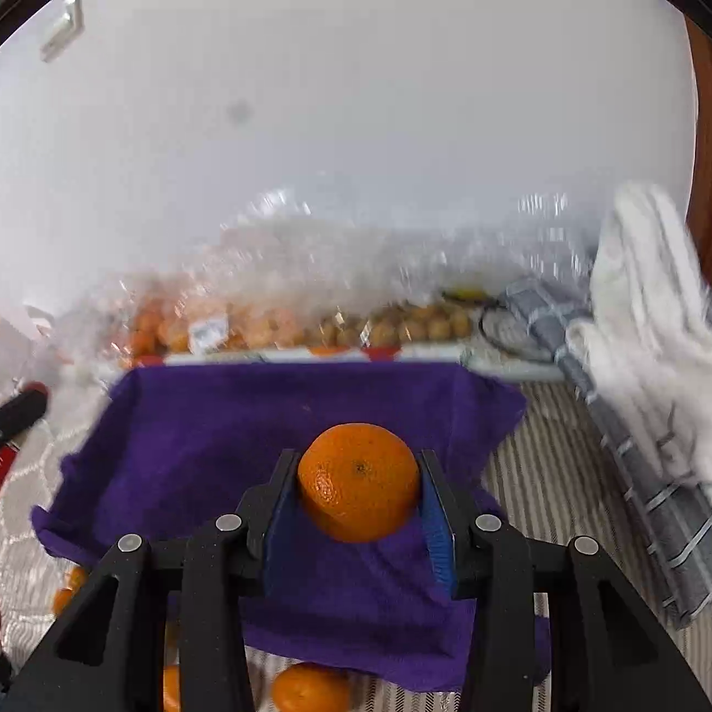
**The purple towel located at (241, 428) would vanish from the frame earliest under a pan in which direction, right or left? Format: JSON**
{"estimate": "right"}

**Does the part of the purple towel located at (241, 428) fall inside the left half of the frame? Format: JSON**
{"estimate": "yes"}

